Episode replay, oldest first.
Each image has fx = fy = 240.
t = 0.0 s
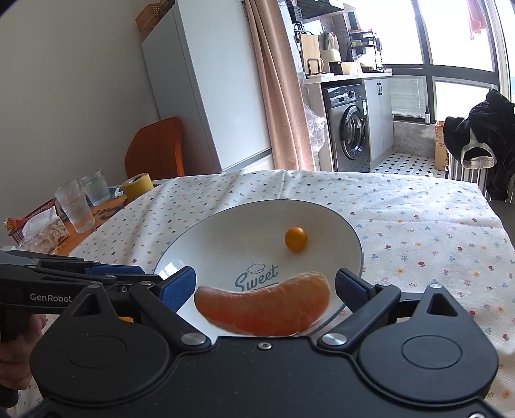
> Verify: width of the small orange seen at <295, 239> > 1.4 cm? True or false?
True.
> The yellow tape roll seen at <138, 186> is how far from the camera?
Around 54.4 cm.
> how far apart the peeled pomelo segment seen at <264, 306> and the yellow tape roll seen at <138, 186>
Around 54.2 cm.
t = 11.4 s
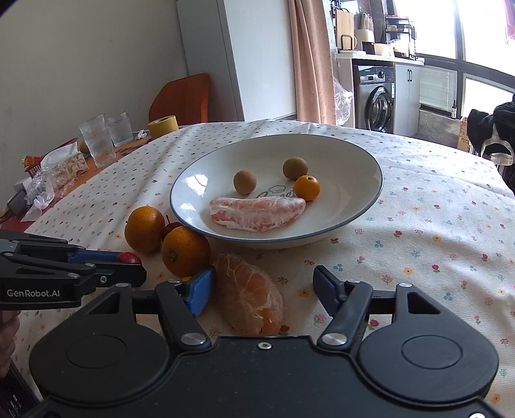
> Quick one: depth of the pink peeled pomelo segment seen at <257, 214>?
Around 19.8 cm.
